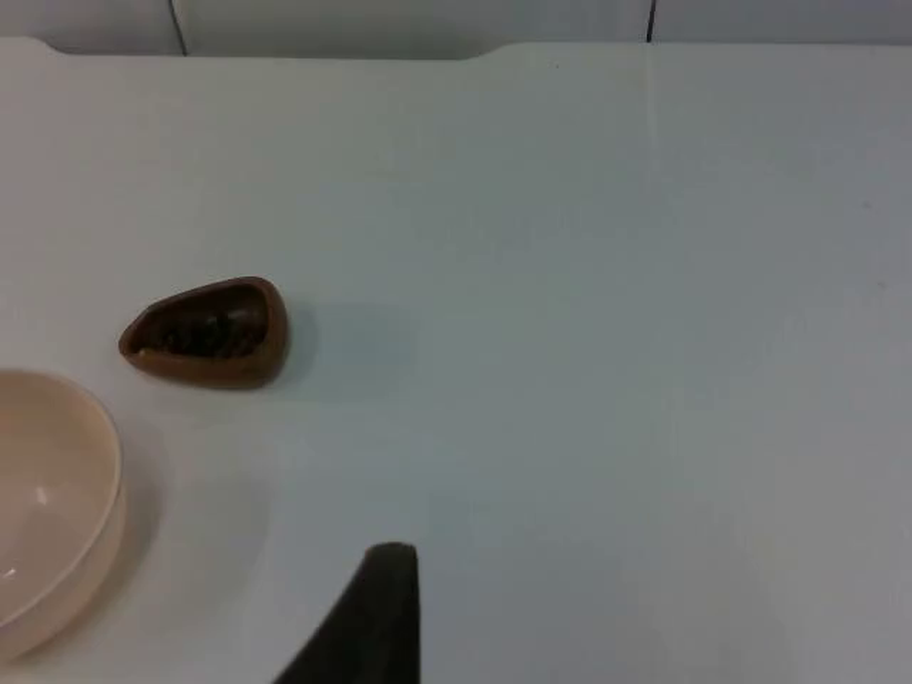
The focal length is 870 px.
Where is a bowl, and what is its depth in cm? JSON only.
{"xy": [61, 490], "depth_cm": 45.9}
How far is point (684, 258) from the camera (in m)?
0.553
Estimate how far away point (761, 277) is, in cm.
54.0
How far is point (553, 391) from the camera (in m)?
0.488
